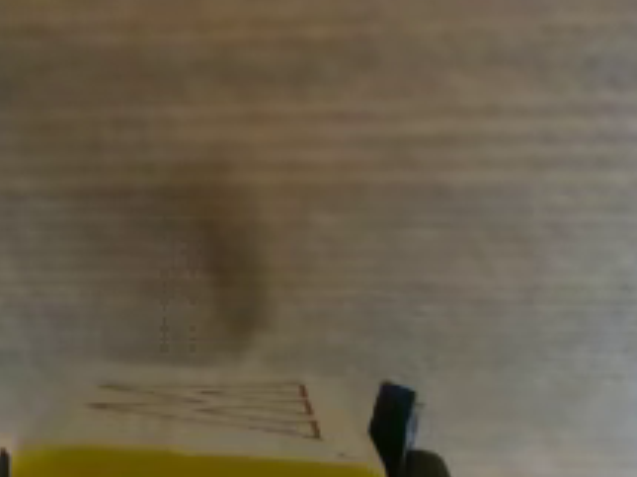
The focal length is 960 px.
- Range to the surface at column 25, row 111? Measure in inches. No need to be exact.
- Estimated at 4 in.
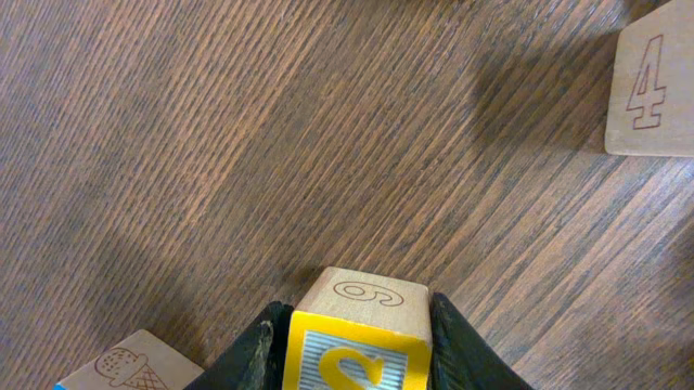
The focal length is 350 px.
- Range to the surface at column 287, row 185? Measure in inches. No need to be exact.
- Estimated at 4 in.
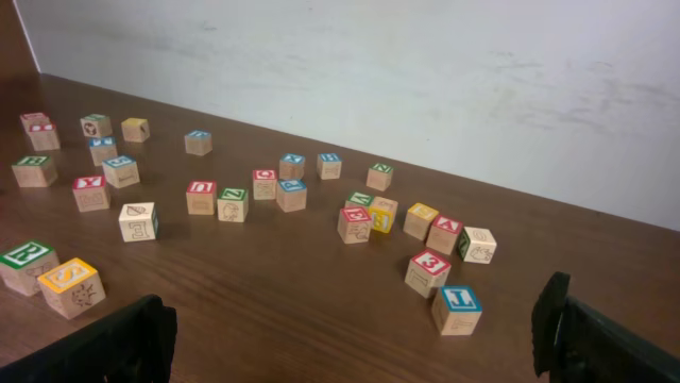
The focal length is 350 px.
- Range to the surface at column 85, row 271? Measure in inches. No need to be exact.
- Estimated at 11 in.
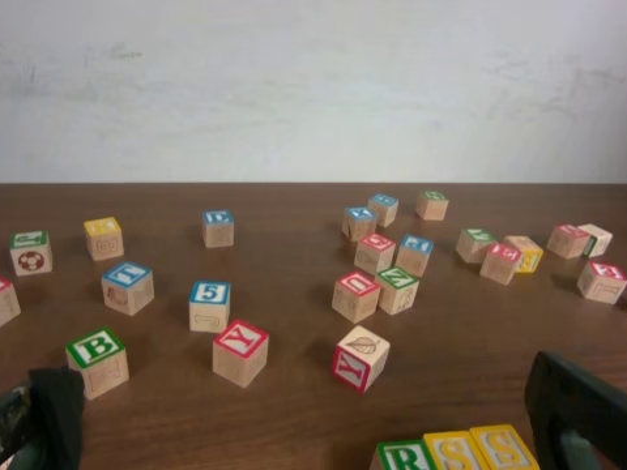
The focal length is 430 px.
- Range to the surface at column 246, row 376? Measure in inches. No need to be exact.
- Estimated at 12 in.
